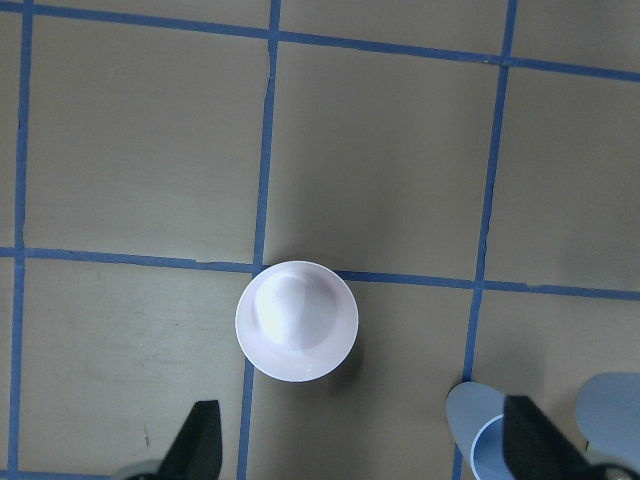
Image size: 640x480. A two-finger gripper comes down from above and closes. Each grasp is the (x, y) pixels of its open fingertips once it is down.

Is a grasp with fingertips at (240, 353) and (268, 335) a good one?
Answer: Yes

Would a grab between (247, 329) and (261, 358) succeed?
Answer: No

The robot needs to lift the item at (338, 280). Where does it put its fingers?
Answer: [[312, 328], [373, 331]]

